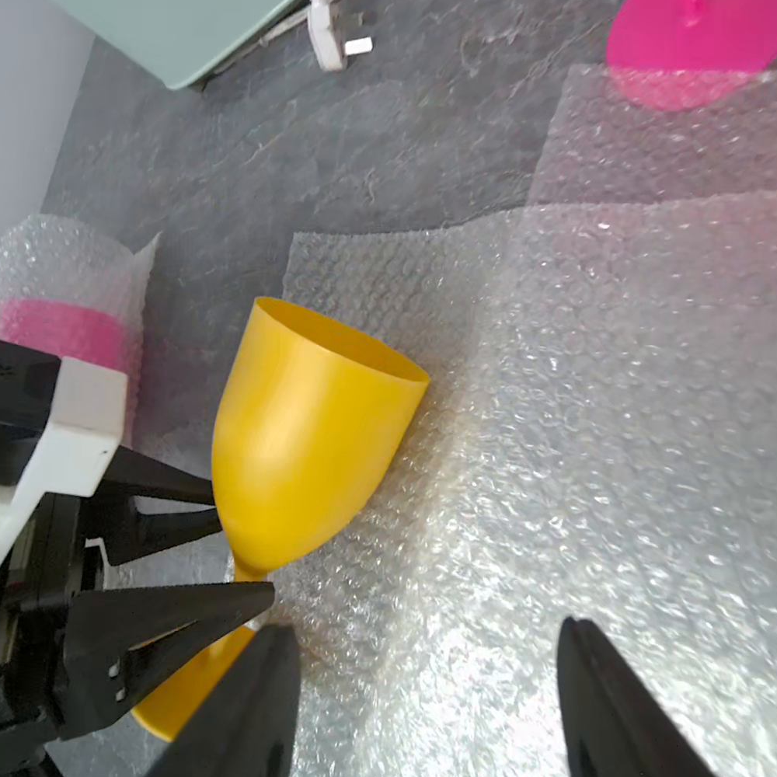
### Find the left/right offset of the bubble wrap tube relative to the tips of the gripper.
10.5 in left

### Along the viewing direction, how far away is the bubble wrap tube?
roughly 14.8 in

